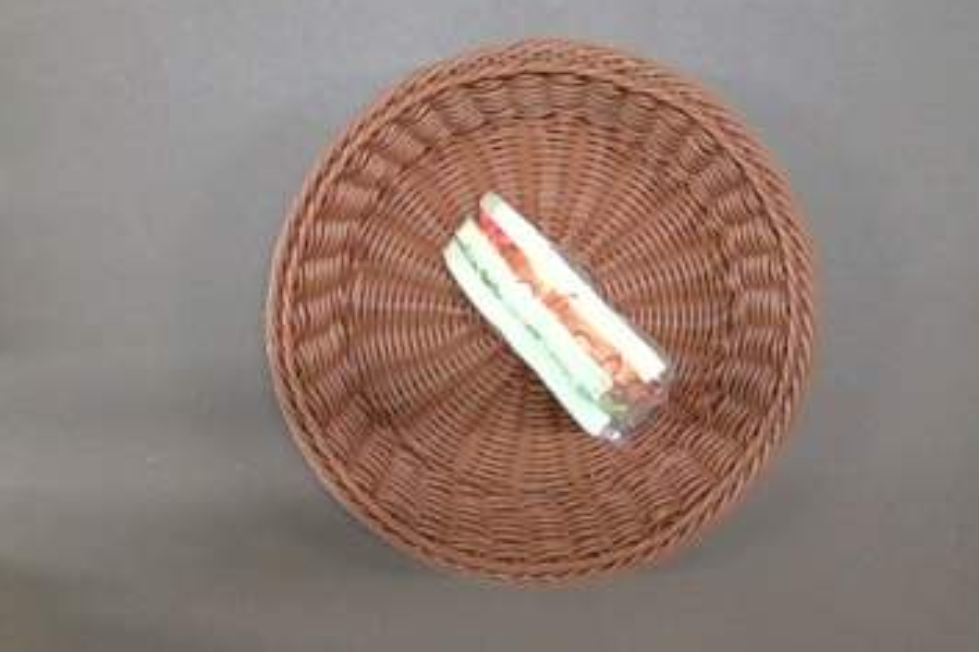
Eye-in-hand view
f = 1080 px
To grasp the sandwich, the gripper must open about 5.2 centimeters.
The width of the round reddish-brown wicker basket is 29.2 centimeters.
Looking at the sandwich and the round reddish-brown wicker basket, the one further back is the round reddish-brown wicker basket.
